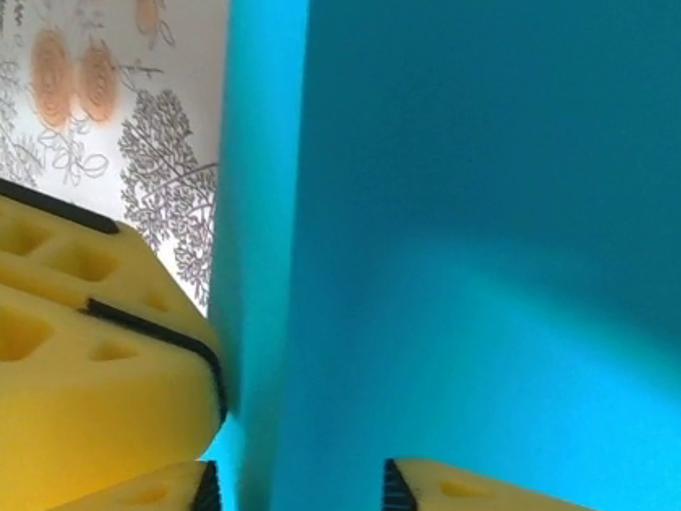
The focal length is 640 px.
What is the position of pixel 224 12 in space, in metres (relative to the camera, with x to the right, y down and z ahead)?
(-0.032, -0.067, 0.171)

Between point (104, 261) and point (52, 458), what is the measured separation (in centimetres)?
3.8

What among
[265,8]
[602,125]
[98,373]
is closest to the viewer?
[98,373]

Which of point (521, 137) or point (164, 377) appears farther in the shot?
point (521, 137)

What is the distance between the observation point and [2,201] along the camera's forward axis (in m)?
0.110

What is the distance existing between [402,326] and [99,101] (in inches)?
6.04

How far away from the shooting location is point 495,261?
0.122 m

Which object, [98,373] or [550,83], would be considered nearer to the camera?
[98,373]

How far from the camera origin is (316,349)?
0.154 m

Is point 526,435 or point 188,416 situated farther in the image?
point 526,435

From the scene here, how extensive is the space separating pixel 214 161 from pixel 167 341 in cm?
10.2

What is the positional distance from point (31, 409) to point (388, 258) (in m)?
0.081

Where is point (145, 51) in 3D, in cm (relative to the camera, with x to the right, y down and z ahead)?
(-6.4, -6.7, 20.1)

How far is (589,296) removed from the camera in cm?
11.2

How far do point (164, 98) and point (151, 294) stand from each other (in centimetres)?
11.5

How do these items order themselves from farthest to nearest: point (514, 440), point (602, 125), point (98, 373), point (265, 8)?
point (265, 8), point (514, 440), point (602, 125), point (98, 373)

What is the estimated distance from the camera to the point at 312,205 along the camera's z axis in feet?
0.492

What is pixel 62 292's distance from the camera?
0.094 m

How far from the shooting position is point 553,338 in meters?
0.117

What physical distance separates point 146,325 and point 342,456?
7.9 centimetres

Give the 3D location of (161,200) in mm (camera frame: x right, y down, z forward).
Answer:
(-60, -18, 208)

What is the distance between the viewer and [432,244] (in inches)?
5.13

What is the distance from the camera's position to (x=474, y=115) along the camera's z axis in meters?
0.119
